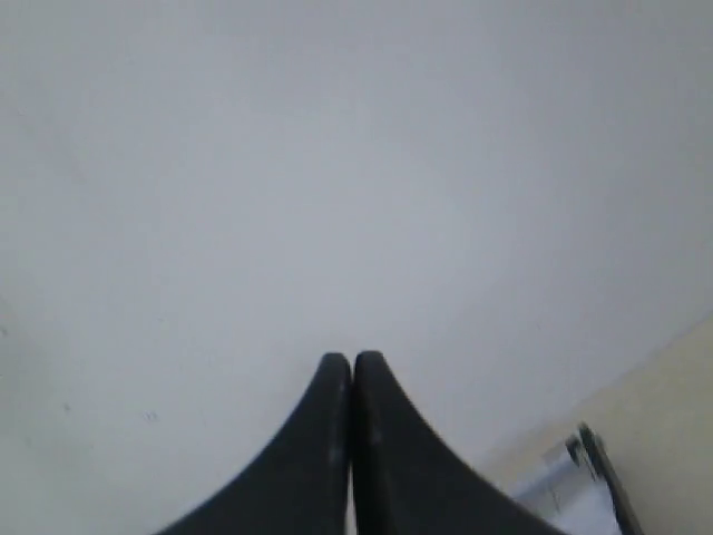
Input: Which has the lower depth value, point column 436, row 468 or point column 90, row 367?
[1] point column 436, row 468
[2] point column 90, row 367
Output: 1
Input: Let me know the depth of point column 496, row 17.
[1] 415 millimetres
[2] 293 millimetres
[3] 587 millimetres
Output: 3
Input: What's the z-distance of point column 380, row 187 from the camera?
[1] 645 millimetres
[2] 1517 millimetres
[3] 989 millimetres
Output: 1
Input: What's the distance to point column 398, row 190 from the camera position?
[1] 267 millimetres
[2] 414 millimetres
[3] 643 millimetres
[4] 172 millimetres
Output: 3
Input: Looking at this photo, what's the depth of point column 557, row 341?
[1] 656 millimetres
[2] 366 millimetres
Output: 1
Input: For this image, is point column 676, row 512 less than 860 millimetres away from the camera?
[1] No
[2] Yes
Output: 2
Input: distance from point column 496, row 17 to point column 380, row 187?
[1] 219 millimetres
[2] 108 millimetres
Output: 1
